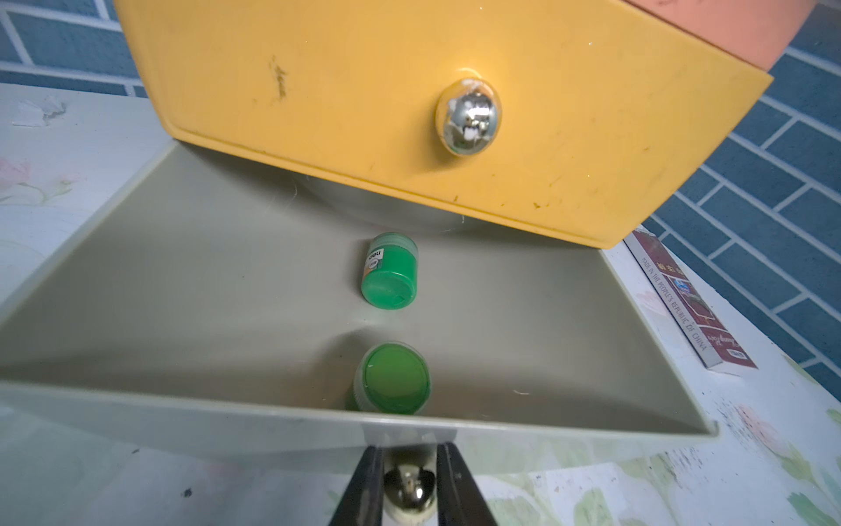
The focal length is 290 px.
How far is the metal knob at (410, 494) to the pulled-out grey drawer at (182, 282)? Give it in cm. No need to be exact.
11cm
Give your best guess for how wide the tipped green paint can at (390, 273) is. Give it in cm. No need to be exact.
3cm
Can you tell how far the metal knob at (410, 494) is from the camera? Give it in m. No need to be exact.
0.09m
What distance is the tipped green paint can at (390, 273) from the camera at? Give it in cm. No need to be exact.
16cm
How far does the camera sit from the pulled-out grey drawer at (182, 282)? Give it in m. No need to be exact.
0.12m
